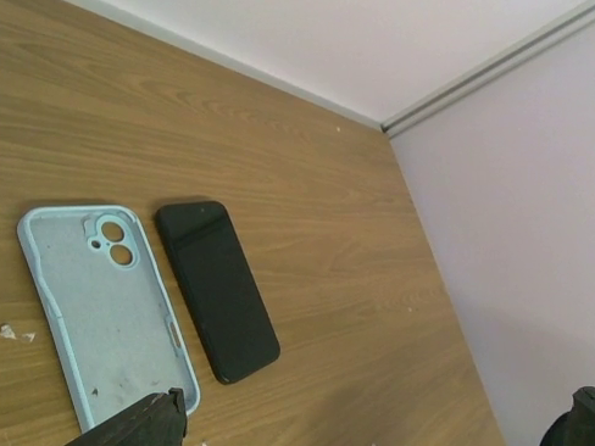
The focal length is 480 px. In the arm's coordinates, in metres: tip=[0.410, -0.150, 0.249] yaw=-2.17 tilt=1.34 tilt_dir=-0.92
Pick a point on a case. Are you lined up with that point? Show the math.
Case: pixel (101, 293)
Where the gripper would land if it went straight down: left of the image
Gap right in the image ≈ 0.016 m
Gap up in the image ≈ 0.144 m
Image right, in the arm's axes = (cos(yaw), sin(yaw)) = (cos(-2.17), sin(-2.17)) = (-0.564, -0.826)
Image up, in the arm's axes = (-sin(yaw), cos(yaw)) = (0.826, -0.564)
Move = gap right × image right + gap up × image up = 0.016 × (-0.564, -0.826) + 0.144 × (0.826, -0.564) = (0.110, -0.094) m
Target = tip + move = (0.410, -0.150) + (0.110, -0.094) = (0.520, -0.244) m
Length of the move = √(0.110² + (-0.094)²) = 0.145 m
Lined up (within 0.02 m)? 0.145 ≥ 0.02, so no
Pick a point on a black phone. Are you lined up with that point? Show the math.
Black phone: pixel (207, 261)
Where the gripper would land if it went straight down: left of the image
Gap right in the image ≈ 0.079 m
Gap up in the image ≈ 0.211 m
Image right, in the arm's axes = (cos(yaw), sin(yaw)) = (cos(-2.17), sin(-2.17)) = (-0.564, -0.826)
Image up, in the arm's axes = (-sin(yaw), cos(yaw)) = (0.826, -0.564)
Move = gap right × image right + gap up × image up = 0.079 × (-0.564, -0.826) + 0.211 × (0.826, -0.564) = (0.130, -0.184) m
Target = tip + move = (0.410, -0.150) + (0.130, -0.184) = (0.540, -0.334) m
Length of the move = √(0.130² + (-0.184)²) = 0.225 m
Lined up (within 0.02 m)? 0.225 ≥ 0.02, so no
